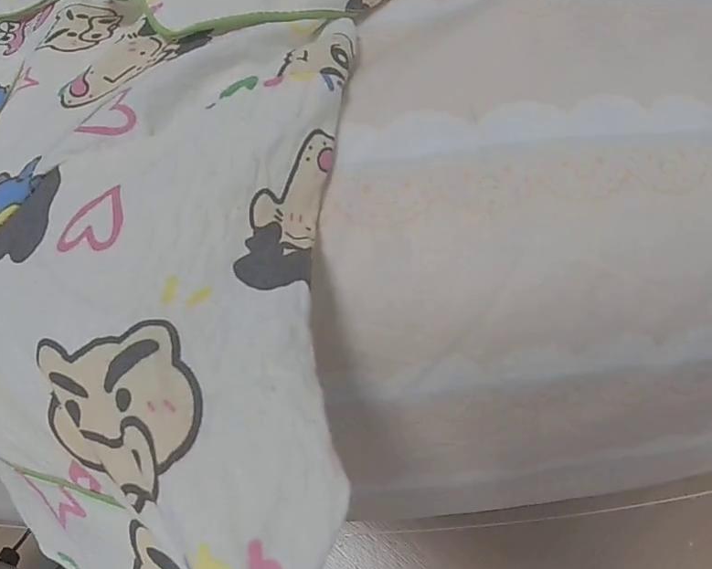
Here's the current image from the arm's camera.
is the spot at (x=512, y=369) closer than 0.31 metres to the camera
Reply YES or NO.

YES

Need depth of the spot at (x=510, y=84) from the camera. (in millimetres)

around 152 millimetres

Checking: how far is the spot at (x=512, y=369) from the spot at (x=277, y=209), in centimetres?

around 8.3 centimetres

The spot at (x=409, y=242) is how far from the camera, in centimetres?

around 13.0 centimetres

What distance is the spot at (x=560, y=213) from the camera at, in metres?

around 0.131 metres

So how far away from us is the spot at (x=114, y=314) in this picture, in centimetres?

around 9.4 centimetres

